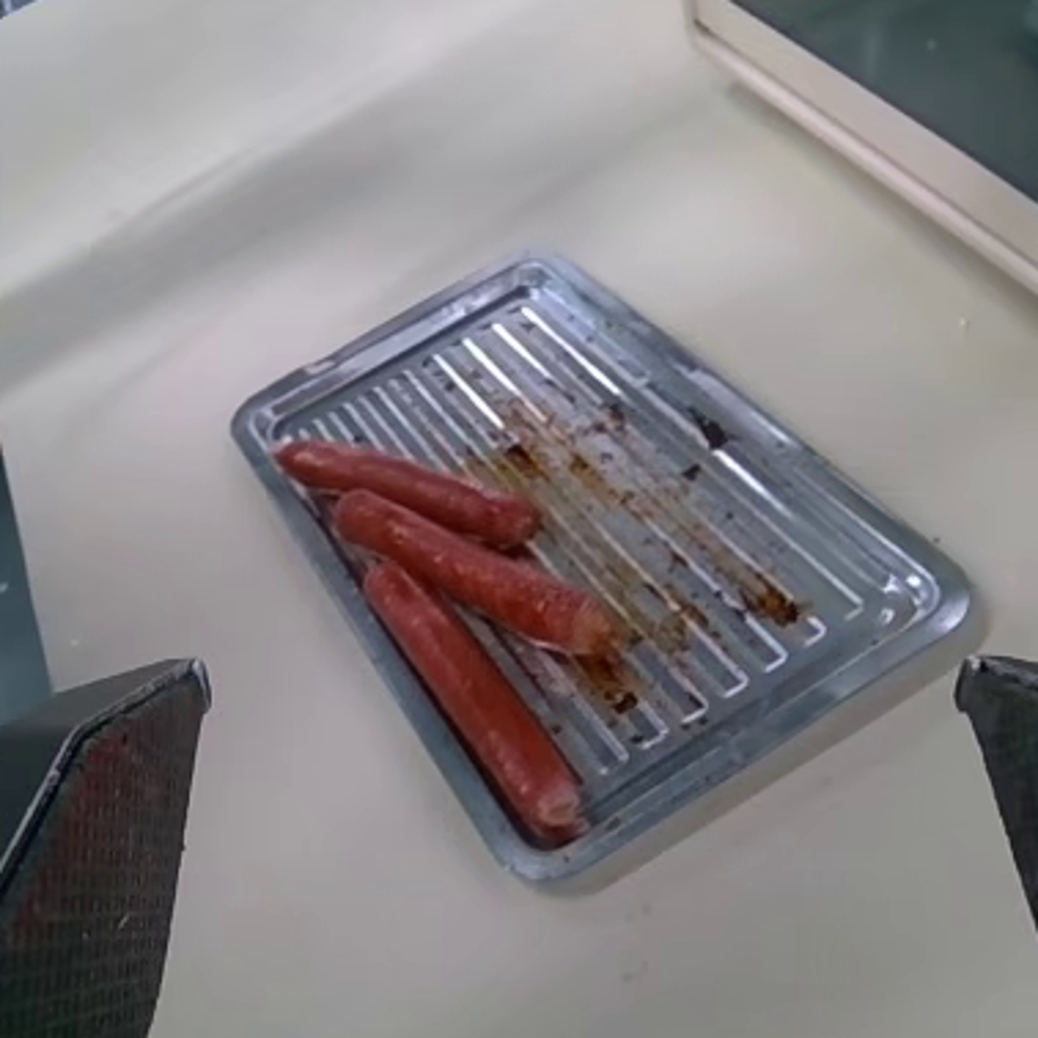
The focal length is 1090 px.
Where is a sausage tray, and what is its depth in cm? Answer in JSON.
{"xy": [767, 589], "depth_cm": 28.9}
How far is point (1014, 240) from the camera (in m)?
0.299
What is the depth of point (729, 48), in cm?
40.9
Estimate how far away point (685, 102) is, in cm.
45.1
